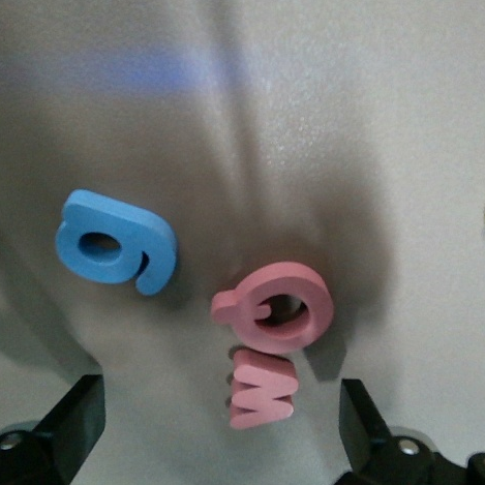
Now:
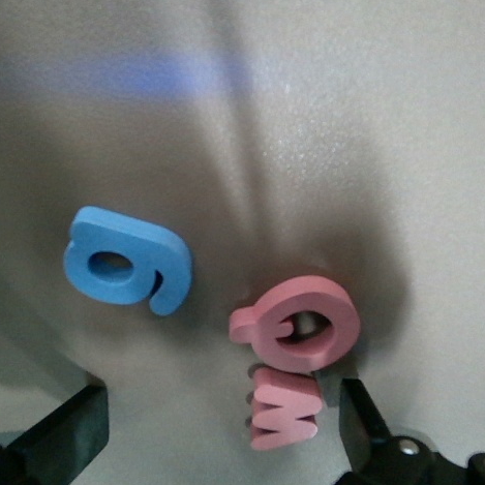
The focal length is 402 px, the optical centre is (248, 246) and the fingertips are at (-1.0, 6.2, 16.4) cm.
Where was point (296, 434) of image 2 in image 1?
[273, 414]
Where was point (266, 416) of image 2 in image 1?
[244, 395]
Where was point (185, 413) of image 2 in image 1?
[169, 391]
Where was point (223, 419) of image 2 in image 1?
[205, 398]
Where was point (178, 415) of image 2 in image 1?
[162, 393]
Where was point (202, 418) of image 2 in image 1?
[184, 397]
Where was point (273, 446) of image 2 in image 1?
[251, 425]
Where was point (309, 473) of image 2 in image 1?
[286, 453]
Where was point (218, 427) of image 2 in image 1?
[200, 406]
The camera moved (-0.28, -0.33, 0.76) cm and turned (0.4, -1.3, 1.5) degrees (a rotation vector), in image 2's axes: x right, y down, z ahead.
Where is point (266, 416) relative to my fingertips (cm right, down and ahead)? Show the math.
Match in image 1: (244, 395)
Lens distortion: small
Corrected for the turn = (244, 395) rotated by (-0.4, 1.3, -1.5) degrees = (257, 398)
Shift in y = 398 - 416 = -18 px
Pixels from centre = 398 - 246 = 152 px
Depth = (focal length * move down - pixels from centre * move ahead) / shift = (402 * (-0.33) - 152 * 0.76) / (-18) = (-132.66 - 115.52) / (-18) = -248.18 / (-18) = 13.8 cm
Right of the camera = (x - centre x) * depth / focal length = (266 - 248) * 13.8 / 402 = 0.6 cm
Down from the camera = (y - centre y) * depth / focal length = (416 - 246) * 13.8 / 402 = 5.8 cm
From the fingertips = (right, down, depth) - fingertips = (0.6, 5.8, 13.8) - (-1.0, 6.2, 16.4) = (1.6, -0.4, -2.6) cm
If I closed now, would that point be between the fingertips? maybe
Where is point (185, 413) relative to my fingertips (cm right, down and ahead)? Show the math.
Match in image 1: (169, 391)
Lens distortion: small
Corrected for the turn = (169, 391) rotated by (-0.4, 1.3, -1.5) degrees = (182, 395)
Shift in y = 395 - 413 = -18 px
Pixels from centre = 395 - 246 = 149 px
Depth = (focal length * move down - pixels from centre * move ahead) / shift = (402 * (-0.33) - 149 * 0.76) / (-18) = (-132.66 - 113.24) / (-18) = -245.9 / (-18) = 13.7 cm
Right of the camera = (x - centre x) * depth / focal length = (185 - 248) * 13.7 / 402 = -2.1 cm
Down from the camera = (y - centre y) * depth / focal length = (413 - 246) * 13.7 / 402 = 5.7 cm
From the fingertips = (right, down, depth) - fingertips = (-2.1, 5.7, 13.7) - (-1.0, 6.2, 16.4) = (-1.1, -0.5, -2.7) cm
If I closed now, would that point be between the fingertips? maybe
